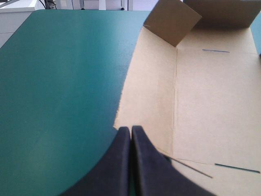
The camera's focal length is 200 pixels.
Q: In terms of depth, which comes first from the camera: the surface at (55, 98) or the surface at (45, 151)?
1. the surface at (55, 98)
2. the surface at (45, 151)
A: 2.
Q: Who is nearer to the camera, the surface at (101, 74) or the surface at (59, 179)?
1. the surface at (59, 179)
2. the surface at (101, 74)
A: 1.
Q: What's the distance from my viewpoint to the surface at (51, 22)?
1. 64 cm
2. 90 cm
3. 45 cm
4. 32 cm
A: 1.
